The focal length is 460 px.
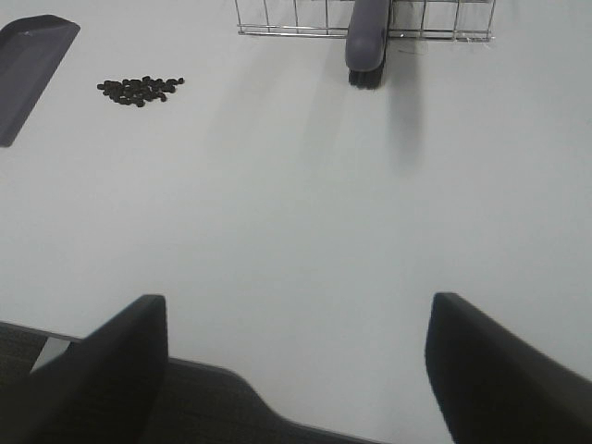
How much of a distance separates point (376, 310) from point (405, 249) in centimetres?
5.8

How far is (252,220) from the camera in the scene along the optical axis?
40.4 centimetres

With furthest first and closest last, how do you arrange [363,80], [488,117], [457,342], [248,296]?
[363,80], [488,117], [248,296], [457,342]

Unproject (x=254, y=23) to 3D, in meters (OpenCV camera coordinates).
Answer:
(-0.051, -0.226, 0.576)

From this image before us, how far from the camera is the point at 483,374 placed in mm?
91

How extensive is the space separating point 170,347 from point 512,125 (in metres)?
0.360

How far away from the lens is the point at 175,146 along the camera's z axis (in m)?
0.465

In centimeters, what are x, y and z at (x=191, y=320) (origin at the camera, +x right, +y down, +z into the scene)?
(-8.1, 8.8, 35.6)

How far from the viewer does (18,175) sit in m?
0.462

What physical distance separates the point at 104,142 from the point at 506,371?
0.468m

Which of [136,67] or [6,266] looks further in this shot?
[136,67]

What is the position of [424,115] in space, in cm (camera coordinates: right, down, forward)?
(12.6, -9.0, 45.8)

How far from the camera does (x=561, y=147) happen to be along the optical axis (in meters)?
0.419

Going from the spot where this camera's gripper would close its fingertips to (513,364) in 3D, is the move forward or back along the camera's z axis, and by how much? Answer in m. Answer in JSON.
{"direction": "back", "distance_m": 0.037}

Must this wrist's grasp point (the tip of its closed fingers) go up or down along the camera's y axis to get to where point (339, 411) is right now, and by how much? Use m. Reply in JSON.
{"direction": "down", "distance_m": 0.105}

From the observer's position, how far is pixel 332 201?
40.8cm

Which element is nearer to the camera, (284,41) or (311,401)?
(311,401)

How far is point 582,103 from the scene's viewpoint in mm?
447

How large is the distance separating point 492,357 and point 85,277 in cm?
36.8

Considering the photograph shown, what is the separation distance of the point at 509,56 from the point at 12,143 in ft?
1.743

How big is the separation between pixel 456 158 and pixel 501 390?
1.193 feet

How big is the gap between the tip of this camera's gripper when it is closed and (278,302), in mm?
242

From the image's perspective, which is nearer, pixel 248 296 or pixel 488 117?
pixel 248 296

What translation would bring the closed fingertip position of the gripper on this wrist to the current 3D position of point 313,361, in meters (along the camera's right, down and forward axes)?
(0.012, 0.079, 0.209)

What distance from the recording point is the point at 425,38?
531 millimetres

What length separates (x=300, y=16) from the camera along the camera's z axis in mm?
578

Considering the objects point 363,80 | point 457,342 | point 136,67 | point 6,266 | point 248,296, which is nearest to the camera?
point 457,342
